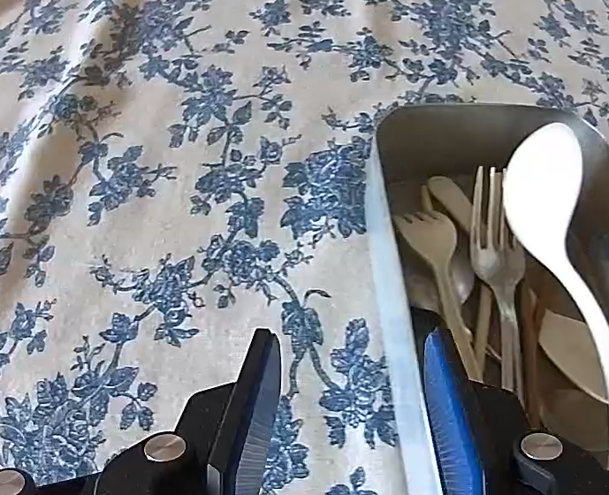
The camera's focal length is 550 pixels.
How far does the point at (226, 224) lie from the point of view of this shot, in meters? 0.273
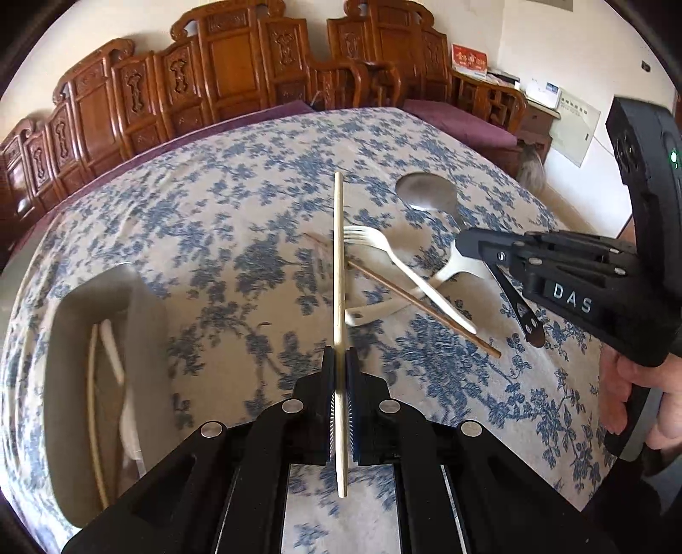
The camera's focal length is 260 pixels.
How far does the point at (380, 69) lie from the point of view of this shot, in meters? 0.609
